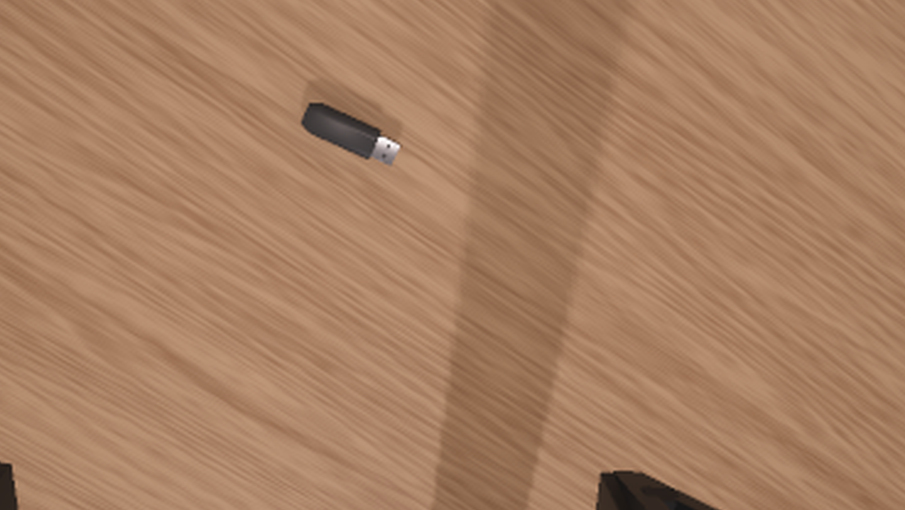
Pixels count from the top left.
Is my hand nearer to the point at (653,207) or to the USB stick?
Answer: USB stick
